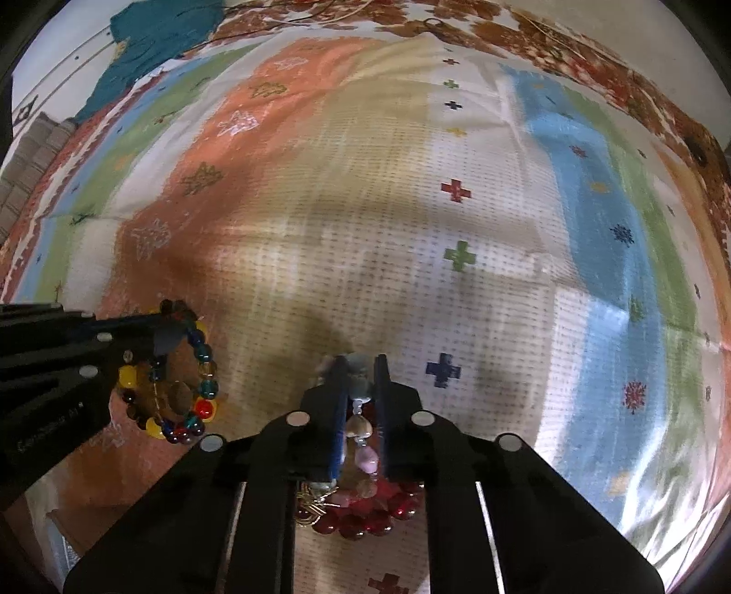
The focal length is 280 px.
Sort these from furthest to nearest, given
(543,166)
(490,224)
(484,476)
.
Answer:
(543,166) → (490,224) → (484,476)

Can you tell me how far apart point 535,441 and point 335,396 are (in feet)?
0.34

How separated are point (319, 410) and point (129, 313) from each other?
6.02 inches

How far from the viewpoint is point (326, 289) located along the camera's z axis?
13.9 centimetres

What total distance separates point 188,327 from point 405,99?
0.25 metres

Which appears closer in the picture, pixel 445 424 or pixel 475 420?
pixel 445 424

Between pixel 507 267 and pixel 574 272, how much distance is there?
2.11 inches

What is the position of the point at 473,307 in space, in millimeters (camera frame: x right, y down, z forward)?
(53, 4, 130)

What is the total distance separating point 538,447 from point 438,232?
0.12 meters

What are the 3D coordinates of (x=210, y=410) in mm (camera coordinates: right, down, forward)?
(-78, 56, 118)

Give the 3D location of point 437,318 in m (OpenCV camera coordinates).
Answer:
(0.034, 0.009, 0.131)

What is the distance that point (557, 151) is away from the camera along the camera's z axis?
0.19m

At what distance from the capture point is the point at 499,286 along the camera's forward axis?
0.13 meters

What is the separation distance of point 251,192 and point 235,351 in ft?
0.33

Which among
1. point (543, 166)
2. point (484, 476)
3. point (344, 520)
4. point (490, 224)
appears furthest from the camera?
point (543, 166)

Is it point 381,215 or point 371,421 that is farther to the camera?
point 381,215

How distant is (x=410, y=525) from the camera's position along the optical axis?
0.10m

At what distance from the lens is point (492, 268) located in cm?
13.2

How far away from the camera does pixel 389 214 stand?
14.6 centimetres

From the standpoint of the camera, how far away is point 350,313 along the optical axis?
0.14m

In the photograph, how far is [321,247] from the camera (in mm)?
140

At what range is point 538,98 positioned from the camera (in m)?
0.23

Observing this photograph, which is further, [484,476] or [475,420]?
[475,420]
